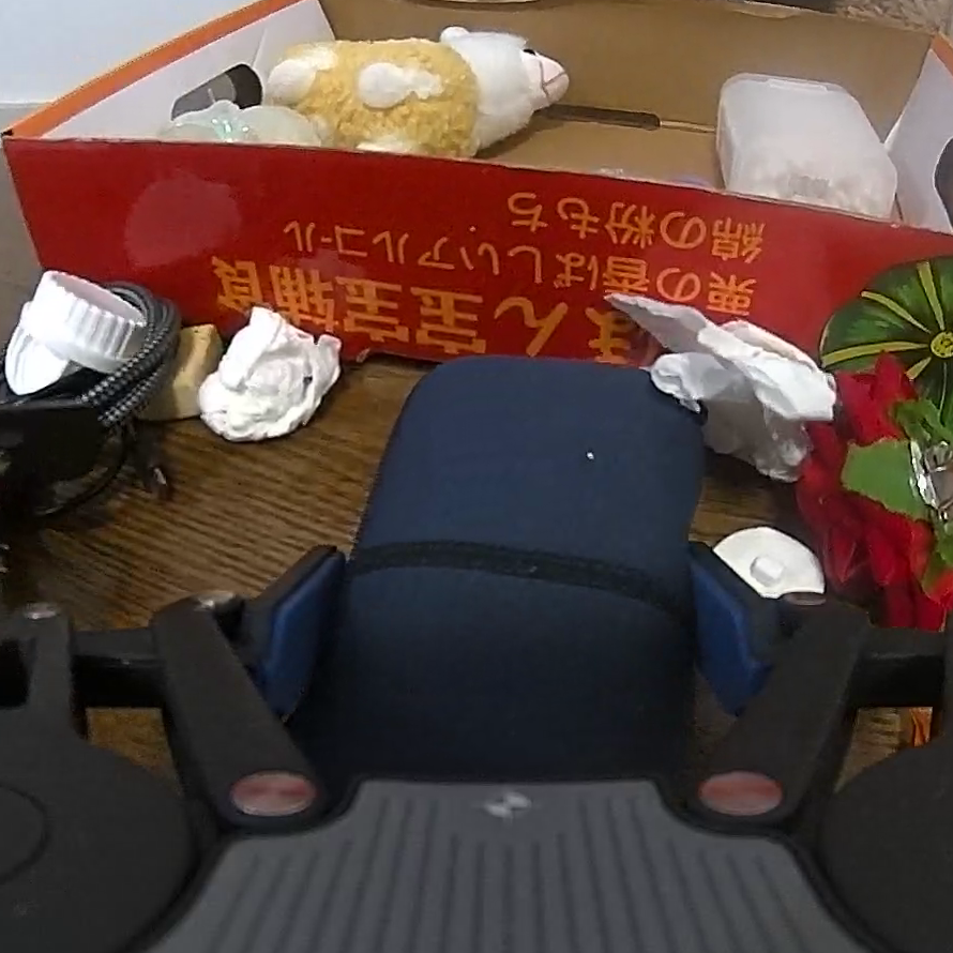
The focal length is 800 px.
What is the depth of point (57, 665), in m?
0.072
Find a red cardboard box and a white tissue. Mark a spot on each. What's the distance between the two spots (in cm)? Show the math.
Red cardboard box: at (392, 253), depth ≈ 20.2 cm
White tissue: at (273, 374), depth ≈ 20.7 cm
Gap in the image plane ≈ 4.5 cm
Depth gap = 20.7 - 20.2 = 0.5 cm
Total distance = √(gap in the image plane² + depth gap²) = √(4.5² + 0.5²) = 4.5 cm
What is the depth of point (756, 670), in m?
0.089
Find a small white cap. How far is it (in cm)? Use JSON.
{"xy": [71, 320], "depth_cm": 19.9}
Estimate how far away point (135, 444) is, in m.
0.202
